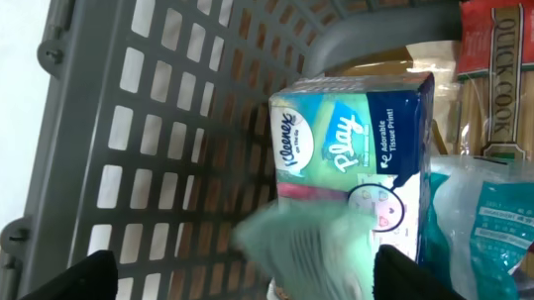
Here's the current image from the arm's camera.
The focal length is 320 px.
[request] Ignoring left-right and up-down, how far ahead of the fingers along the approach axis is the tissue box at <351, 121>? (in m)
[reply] 0.074 m.
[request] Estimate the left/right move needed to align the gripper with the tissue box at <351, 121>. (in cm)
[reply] Right by 5.8 cm.
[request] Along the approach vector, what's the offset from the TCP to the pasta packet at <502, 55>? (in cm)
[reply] 15.9 cm.
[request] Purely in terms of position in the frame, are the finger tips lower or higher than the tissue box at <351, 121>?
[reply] Lower.
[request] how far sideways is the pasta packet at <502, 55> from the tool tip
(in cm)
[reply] Right by 18.9 cm.
